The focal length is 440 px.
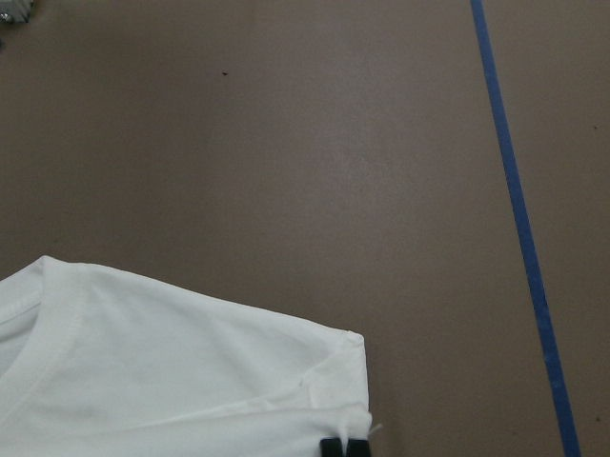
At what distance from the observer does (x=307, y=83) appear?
1.152ft

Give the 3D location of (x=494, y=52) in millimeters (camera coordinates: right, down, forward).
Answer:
(157, -146, 368)

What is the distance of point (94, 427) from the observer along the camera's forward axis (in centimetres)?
25.9

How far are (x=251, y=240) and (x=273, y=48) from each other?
0.167 m

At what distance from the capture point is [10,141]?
1.062ft

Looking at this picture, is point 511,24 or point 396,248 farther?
point 511,24

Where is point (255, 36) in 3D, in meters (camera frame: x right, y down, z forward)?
(-0.042, -0.158, 0.365)

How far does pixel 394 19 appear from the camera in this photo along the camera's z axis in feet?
1.236

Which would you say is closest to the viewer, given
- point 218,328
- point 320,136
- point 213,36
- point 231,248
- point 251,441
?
point 251,441

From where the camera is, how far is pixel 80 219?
1.000 feet

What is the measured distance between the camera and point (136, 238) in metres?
0.302

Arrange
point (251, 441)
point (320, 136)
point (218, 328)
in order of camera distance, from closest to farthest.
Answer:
point (251, 441) < point (218, 328) < point (320, 136)

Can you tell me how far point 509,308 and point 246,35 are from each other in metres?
0.291

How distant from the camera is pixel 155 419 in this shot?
0.261 metres

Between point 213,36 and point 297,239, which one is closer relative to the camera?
point 297,239

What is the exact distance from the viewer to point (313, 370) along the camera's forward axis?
10.60 inches

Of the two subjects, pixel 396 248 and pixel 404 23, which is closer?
pixel 396 248

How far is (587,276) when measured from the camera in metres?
0.304

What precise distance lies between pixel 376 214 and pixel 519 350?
0.423ft

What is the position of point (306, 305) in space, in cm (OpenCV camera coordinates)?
(0.0, 5.1, 29.0)

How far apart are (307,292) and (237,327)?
0.164 feet

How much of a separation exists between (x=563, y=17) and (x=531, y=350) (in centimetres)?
29.4

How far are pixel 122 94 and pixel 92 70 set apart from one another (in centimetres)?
3.4
